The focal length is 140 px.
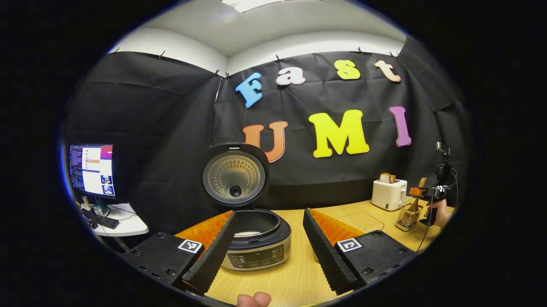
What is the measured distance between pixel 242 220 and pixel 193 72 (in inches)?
48.60

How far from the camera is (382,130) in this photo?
0.56m

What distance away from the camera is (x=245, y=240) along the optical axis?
0.704 feet

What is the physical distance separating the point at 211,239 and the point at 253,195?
0.35 meters

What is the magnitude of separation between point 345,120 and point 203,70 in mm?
1234

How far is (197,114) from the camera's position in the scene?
35.06 inches

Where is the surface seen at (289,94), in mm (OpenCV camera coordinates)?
(115, -464, 830)

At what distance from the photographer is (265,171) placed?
40.9cm

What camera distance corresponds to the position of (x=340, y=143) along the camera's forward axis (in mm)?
665

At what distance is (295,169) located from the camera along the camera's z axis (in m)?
0.75

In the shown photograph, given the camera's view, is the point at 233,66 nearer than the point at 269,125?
No

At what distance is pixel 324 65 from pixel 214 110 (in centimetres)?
96.9

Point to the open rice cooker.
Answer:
(256, 238)

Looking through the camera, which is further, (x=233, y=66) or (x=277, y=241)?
(x=233, y=66)

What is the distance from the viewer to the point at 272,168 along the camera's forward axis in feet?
2.63

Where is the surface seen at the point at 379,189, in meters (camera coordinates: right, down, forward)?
(0.525, 0.196, 0.492)

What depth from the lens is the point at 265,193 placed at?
1.417 feet

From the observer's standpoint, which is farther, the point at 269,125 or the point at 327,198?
the point at 269,125
